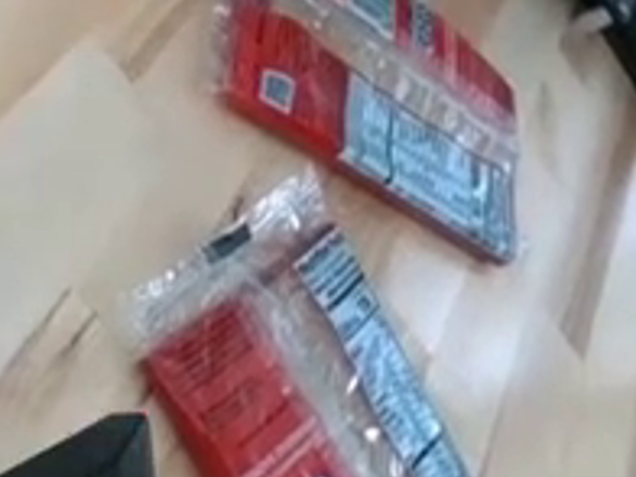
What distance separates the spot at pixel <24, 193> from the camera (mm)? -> Approx. 301 mm.
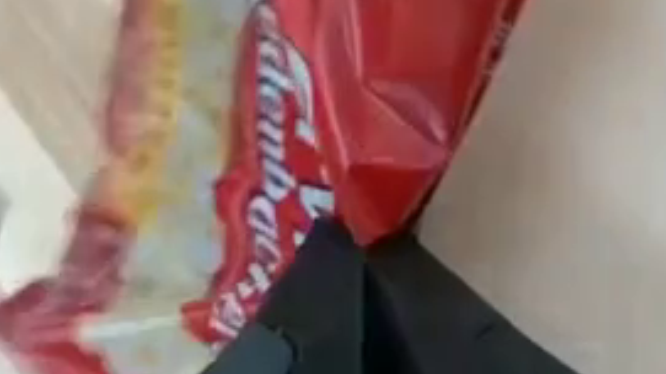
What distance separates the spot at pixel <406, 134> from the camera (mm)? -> Approx. 95 mm.
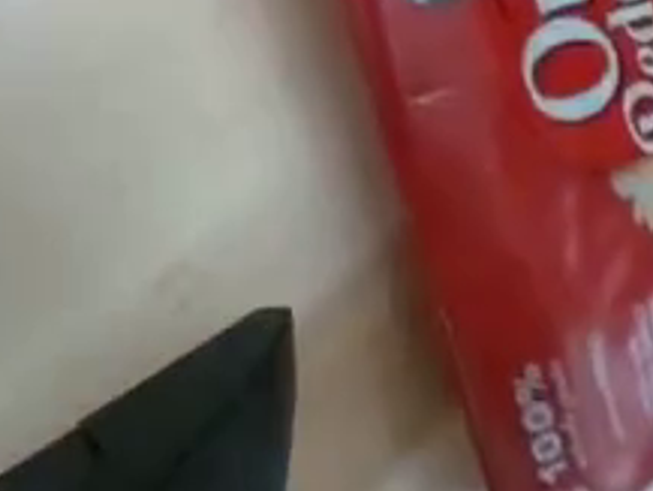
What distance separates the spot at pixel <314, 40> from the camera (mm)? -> Approx. 129 mm.
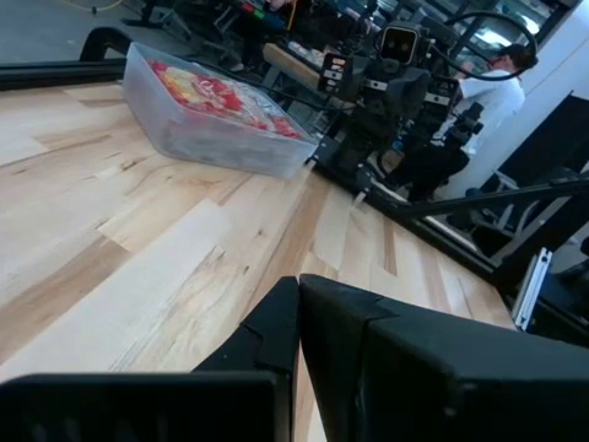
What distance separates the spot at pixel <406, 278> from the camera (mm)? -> Approx. 616 mm.
